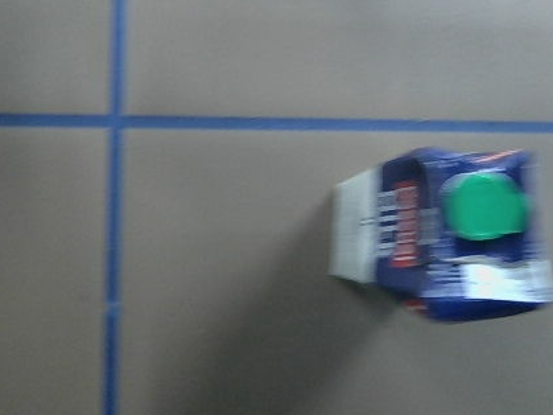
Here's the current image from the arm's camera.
spatial distance the surface at column 193, row 139 to the surface at column 235, row 229: 7.5cm
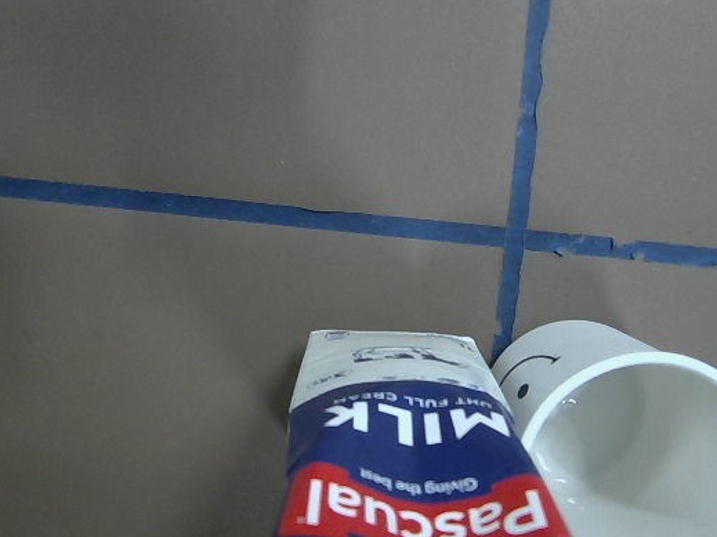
spatial distance the surface at column 598, row 113 to the surface at column 4, row 485: 34.3cm
